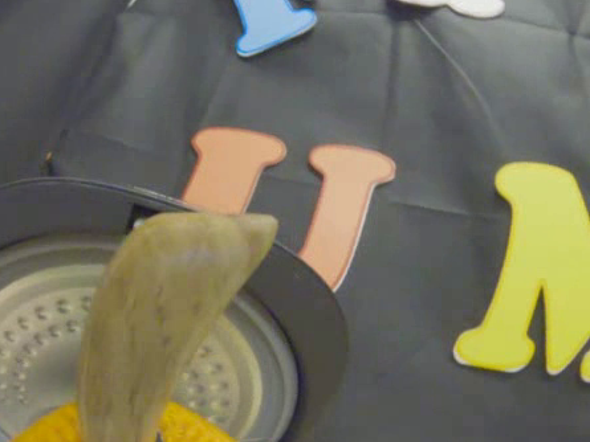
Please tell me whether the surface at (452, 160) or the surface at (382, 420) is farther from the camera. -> surface at (452, 160)
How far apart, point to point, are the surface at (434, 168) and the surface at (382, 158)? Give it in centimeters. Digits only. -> 8.2
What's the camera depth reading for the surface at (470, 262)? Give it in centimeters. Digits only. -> 55.9
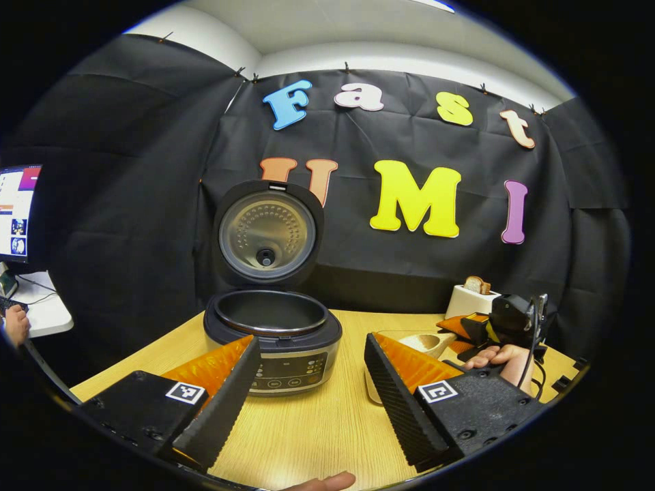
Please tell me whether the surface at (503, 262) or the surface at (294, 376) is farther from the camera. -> surface at (503, 262)
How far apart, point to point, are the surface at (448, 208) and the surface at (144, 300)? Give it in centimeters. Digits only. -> 122.7
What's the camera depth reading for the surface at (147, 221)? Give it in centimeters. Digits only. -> 61.8
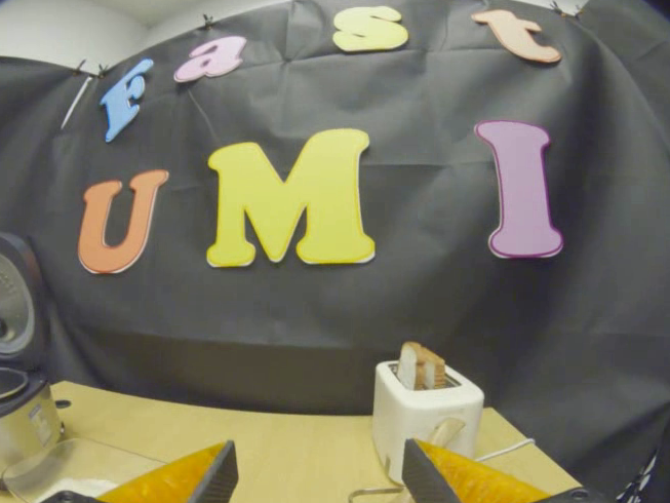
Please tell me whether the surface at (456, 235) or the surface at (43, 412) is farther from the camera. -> surface at (456, 235)
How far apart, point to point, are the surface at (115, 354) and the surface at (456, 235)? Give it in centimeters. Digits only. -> 86.9
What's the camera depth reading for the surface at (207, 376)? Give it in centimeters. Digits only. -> 65.6
